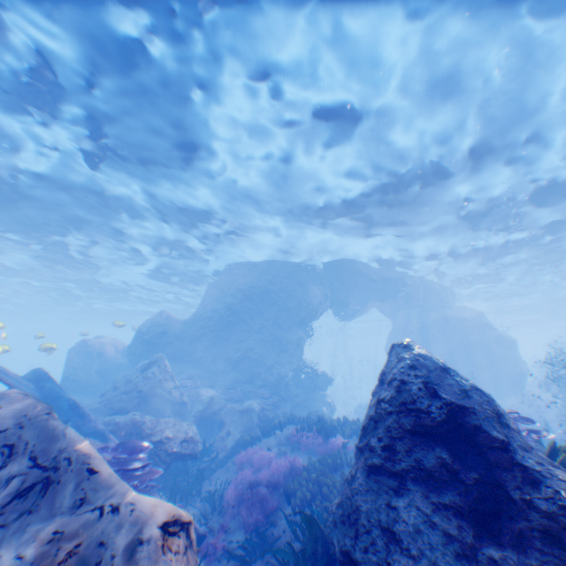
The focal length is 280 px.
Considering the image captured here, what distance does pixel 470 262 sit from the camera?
21844 millimetres

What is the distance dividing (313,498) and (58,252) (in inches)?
943

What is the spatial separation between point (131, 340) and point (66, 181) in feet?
35.6

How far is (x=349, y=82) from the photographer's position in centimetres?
873

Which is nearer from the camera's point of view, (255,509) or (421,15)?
(421,15)

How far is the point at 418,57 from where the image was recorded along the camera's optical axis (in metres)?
8.00

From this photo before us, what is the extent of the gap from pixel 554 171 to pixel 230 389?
66.9 ft

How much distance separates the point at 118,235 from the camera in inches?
738

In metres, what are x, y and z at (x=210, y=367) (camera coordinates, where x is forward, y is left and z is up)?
(19.84, 5.12, -5.92)

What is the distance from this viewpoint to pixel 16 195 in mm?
14711

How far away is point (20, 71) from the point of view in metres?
8.59

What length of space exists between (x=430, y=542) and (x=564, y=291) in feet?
120

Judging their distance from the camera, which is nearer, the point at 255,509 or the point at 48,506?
the point at 48,506

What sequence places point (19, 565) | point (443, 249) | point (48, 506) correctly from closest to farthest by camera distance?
point (19, 565)
point (48, 506)
point (443, 249)

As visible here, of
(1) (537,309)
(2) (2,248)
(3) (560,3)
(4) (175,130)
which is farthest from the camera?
(1) (537,309)

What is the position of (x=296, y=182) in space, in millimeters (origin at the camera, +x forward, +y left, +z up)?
(13273, -643, 4708)

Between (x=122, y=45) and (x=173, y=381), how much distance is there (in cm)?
1361

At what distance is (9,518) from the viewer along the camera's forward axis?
3.40m

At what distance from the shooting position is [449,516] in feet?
11.3

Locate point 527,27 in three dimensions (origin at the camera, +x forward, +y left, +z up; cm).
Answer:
(729, -630, 657)

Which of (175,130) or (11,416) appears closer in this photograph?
(11,416)

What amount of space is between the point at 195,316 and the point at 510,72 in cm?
1987

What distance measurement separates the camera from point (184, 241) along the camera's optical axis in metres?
19.4
